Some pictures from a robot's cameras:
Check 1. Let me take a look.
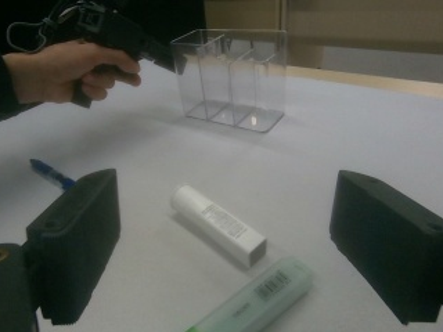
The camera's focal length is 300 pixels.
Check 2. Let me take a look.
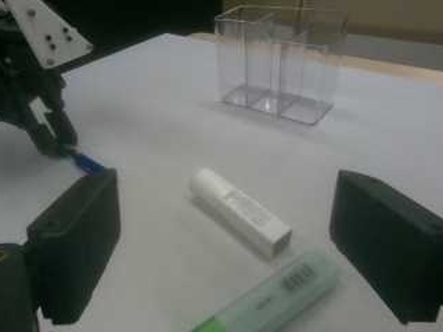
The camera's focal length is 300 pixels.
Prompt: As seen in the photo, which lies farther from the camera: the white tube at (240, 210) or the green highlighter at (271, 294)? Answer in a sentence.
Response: Of the white tube at (240, 210) and the green highlighter at (271, 294), the more remote from the camera is the white tube.

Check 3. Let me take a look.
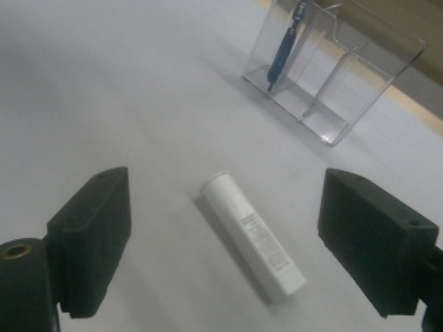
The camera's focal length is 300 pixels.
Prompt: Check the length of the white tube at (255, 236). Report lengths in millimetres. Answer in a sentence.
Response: The object referred to as the white tube at (255, 236) is roughly 85 millimetres long.

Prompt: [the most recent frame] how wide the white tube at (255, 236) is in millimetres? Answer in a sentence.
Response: Edge to edge, the white tube at (255, 236) spans 25 millimetres.

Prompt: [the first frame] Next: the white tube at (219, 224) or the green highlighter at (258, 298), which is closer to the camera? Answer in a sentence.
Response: Checking the white tube at (219, 224) against the green highlighter at (258, 298), the one with less depth is the green highlighter.

